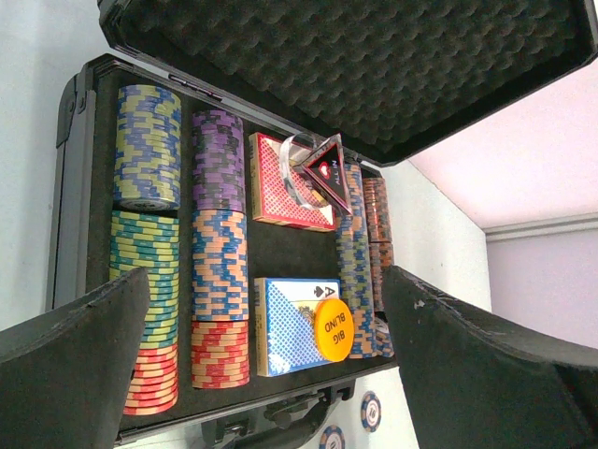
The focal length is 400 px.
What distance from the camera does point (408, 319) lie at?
0.122 meters

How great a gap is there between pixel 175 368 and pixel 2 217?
126 mm

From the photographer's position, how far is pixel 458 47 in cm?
32.8

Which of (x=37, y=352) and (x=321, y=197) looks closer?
(x=37, y=352)

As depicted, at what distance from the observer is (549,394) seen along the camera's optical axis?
0.207 feet

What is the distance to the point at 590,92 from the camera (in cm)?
49.0

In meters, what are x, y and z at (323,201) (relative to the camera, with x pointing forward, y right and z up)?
(0.337, 0.020, 0.019)

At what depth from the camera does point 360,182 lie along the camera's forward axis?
0.384 meters

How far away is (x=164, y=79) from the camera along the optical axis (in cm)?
24.2

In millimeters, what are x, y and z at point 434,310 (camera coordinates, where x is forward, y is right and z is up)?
(104, 34, -22)

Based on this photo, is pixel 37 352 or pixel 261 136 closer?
pixel 37 352

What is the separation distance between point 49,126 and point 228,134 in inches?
4.33

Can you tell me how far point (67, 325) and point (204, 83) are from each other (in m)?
0.213

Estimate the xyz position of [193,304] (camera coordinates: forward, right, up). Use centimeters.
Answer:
(23.3, -6.2, -4.7)

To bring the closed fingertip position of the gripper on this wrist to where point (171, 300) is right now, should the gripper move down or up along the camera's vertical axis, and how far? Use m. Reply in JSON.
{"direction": "down", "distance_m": 0.021}

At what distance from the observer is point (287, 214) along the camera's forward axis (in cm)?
30.5

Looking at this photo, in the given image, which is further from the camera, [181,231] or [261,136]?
[261,136]

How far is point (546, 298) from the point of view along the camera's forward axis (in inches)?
33.90

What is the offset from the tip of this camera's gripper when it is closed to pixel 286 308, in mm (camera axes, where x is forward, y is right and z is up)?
(135, 4, -40)

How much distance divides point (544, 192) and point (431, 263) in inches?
10.79

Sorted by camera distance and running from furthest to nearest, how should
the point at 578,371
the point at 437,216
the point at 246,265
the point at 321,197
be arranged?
the point at 437,216, the point at 321,197, the point at 246,265, the point at 578,371

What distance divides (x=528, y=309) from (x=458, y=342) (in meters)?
0.912

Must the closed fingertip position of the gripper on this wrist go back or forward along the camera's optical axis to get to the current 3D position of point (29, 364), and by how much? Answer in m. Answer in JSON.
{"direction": "back", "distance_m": 0.078}

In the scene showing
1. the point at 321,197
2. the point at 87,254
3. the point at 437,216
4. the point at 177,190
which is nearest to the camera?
the point at 87,254

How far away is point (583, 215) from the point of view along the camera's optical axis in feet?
2.766

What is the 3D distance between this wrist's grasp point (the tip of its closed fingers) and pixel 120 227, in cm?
9.7

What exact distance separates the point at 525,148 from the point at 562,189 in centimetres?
18.7
